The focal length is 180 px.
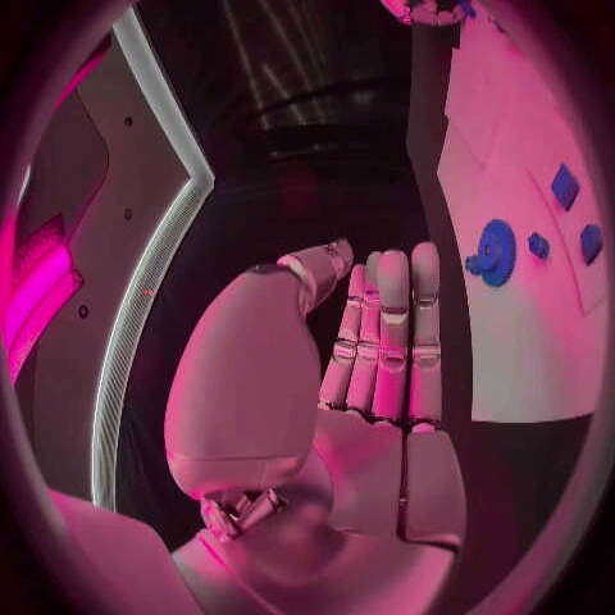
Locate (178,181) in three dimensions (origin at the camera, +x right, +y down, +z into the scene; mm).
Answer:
(-1210, -934, 1167)

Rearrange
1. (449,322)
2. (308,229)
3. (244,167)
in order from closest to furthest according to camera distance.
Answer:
(449,322) → (308,229) → (244,167)

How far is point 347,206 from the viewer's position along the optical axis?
0.898 meters

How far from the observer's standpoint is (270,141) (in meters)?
1.191

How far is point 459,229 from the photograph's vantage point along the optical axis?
0.696ft

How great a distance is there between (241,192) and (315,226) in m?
0.762

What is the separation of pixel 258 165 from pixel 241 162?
0.215 m

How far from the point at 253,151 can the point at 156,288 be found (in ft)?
4.148

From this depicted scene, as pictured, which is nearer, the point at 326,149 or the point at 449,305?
the point at 449,305

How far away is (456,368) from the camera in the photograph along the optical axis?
21.7 cm

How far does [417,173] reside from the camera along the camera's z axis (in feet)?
1.305

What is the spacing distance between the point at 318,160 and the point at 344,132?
0.269 m

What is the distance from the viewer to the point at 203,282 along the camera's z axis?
3.236 ft

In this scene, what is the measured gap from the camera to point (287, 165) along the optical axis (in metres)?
1.180

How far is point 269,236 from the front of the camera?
960 millimetres

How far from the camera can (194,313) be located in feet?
2.950

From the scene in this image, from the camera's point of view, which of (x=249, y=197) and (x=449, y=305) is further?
(x=249, y=197)

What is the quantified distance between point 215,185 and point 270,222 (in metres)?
0.986

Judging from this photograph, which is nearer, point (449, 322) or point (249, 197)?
point (449, 322)

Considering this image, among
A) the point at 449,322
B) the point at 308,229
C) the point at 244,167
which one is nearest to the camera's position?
the point at 449,322

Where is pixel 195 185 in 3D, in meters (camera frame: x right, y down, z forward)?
(-1.092, -0.936, 1.286)

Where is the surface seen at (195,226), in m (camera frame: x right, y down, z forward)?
(-0.993, -0.566, 1.251)

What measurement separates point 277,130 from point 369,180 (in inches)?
33.31
